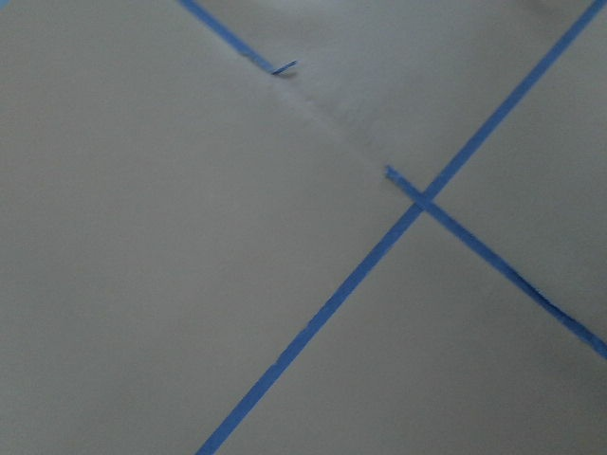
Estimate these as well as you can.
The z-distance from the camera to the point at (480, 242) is 339 millimetres.
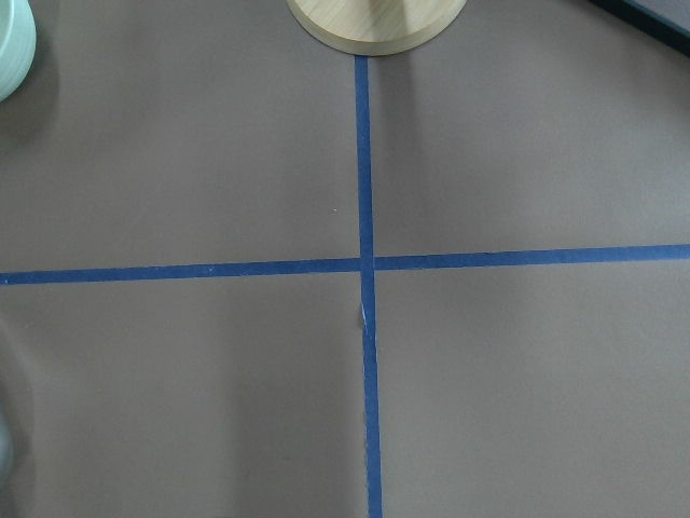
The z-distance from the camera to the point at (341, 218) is 373 millimetres.
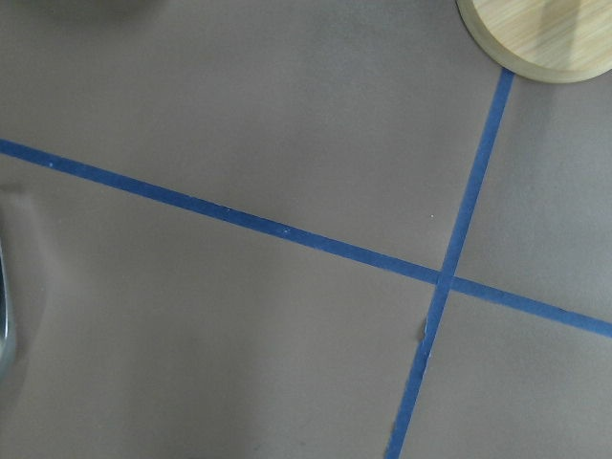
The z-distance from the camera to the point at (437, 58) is 320 millimetres.
